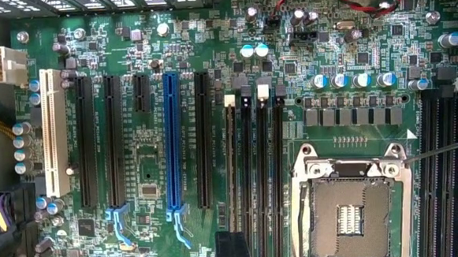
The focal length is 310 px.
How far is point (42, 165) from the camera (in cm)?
22.3
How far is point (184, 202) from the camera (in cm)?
21.5
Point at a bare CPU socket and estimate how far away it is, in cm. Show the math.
Pixel: (350, 211)
Opposite edges: (312, 221), (387, 221)
Apparent size = 387 - 312 = 75 px
True size ~ 4.8 cm
Distance from the camera = focal length * true size / apparent size = 310 * 4.8 / 75 = 19.8 cm
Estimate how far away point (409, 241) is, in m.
0.20
